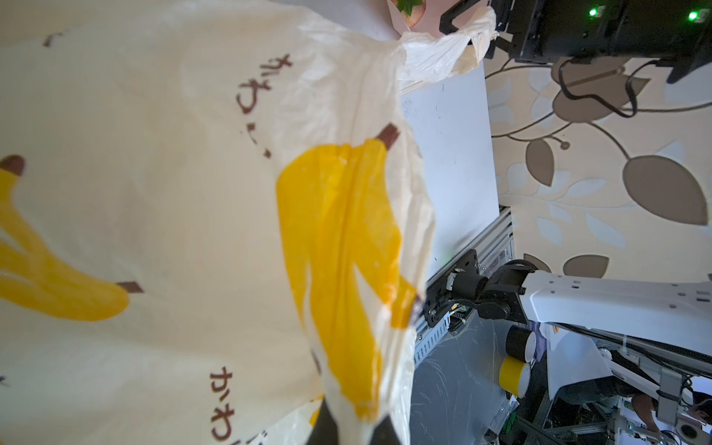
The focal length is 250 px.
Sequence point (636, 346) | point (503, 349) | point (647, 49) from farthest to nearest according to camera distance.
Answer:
point (503, 349)
point (636, 346)
point (647, 49)

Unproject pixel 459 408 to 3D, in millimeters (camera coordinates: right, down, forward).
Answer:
(241, 405, 575)

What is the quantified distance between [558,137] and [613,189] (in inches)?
5.85

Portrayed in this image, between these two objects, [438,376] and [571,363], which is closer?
[438,376]

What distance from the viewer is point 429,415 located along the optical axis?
503 mm

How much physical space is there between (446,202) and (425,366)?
306 millimetres

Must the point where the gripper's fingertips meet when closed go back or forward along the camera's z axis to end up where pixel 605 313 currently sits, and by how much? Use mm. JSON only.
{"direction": "forward", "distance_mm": 205}

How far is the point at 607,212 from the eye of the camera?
0.544m

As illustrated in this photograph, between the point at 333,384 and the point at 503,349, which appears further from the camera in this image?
the point at 503,349

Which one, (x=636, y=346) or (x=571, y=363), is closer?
(x=636, y=346)

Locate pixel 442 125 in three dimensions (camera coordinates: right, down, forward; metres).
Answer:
(0.168, -0.175, 0.482)

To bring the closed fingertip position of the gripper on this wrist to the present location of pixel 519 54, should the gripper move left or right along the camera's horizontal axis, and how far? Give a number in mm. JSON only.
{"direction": "right", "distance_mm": 157}

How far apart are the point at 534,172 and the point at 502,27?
49.7 centimetres

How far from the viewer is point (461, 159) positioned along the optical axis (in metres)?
0.527

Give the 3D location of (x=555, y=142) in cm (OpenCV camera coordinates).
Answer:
(45.9, -17.1, 56.9)

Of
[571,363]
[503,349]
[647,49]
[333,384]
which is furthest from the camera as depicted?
[571,363]

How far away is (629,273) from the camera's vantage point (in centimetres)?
55.0

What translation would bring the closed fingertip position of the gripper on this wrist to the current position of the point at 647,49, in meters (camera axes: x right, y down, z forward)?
(0.220, -0.172, 0.092)

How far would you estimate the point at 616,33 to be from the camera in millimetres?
193

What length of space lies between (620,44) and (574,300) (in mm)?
269

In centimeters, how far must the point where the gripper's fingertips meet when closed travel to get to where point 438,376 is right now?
52.1

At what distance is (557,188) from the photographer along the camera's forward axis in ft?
1.958

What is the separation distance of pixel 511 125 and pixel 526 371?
0.629 m

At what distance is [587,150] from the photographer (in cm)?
53.3

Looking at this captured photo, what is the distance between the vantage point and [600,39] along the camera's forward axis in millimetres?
200

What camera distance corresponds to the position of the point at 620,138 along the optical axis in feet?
1.605

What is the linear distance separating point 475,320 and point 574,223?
1.065 feet
